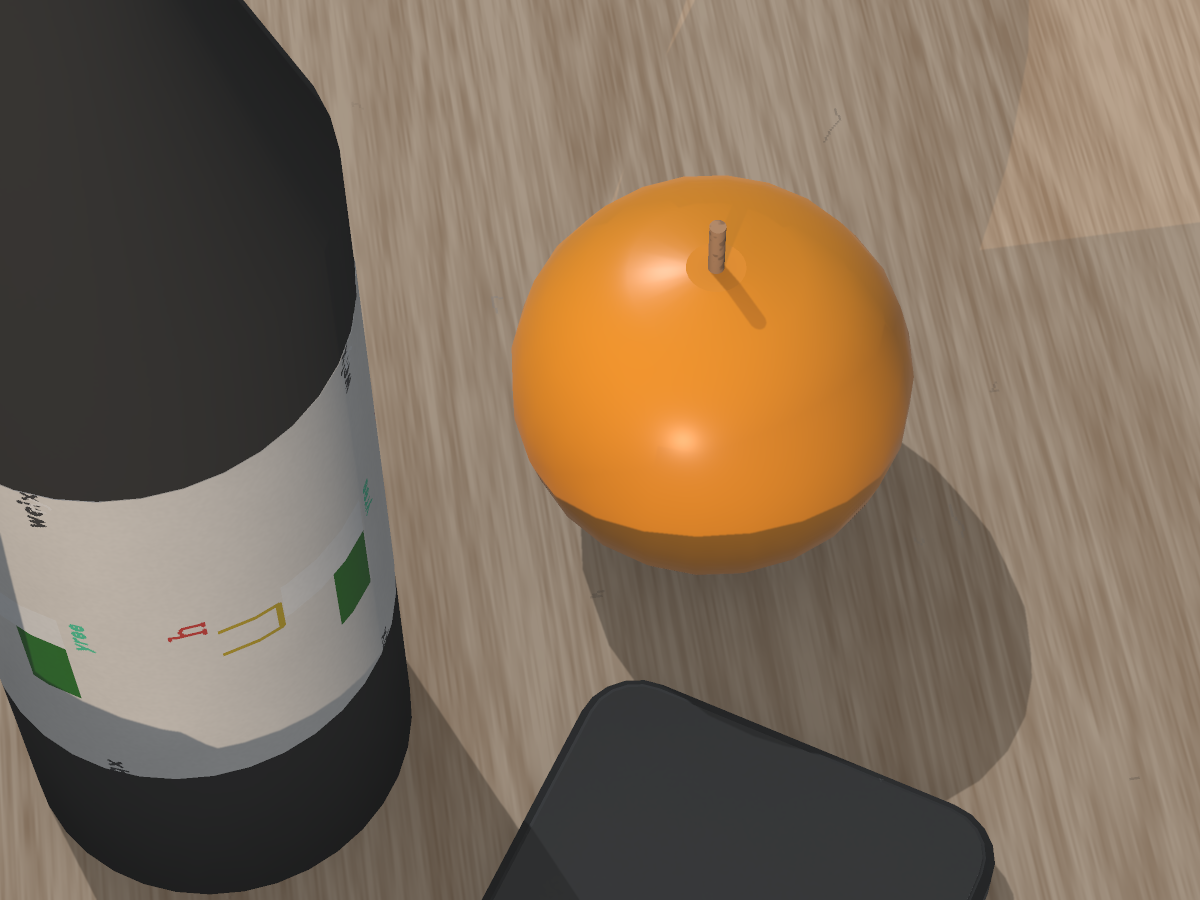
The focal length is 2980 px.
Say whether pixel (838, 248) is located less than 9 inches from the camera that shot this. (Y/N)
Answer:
N
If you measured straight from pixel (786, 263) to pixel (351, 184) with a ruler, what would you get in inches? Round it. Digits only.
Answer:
4
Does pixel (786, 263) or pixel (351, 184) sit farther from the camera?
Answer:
pixel (351, 184)
